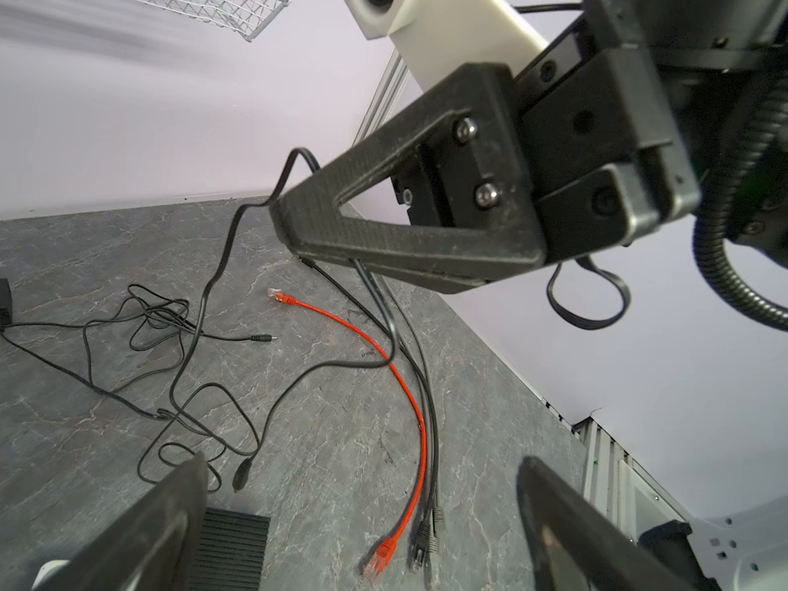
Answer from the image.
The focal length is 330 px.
**Question:** Identify whether the thinner barrel plug at (255, 338) is left or right of the gripper in the image. Use a full sentence.
**Answer:** The thinner barrel plug at (255, 338) lies to the gripper's left.

**Question:** Is the small black plug at (241, 473) to the gripper's left or to its right? Use a full sentence.
**Answer:** With respect to the fingers, the small black plug at (241, 473) is located on the left.

